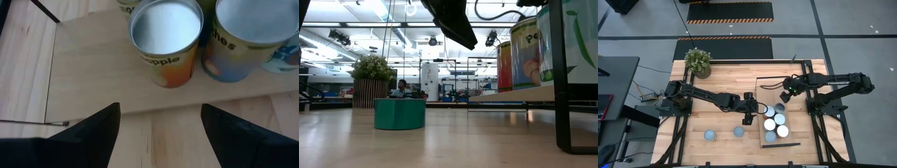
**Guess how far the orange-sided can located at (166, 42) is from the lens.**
124 millimeters.

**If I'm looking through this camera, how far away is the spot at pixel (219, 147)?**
88 millimeters.

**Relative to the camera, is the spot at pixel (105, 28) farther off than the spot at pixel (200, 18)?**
Yep.

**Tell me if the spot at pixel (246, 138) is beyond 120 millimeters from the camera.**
Nope.

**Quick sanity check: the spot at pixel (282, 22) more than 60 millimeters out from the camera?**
Yep.

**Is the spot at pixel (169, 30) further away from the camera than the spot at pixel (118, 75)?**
Nope.

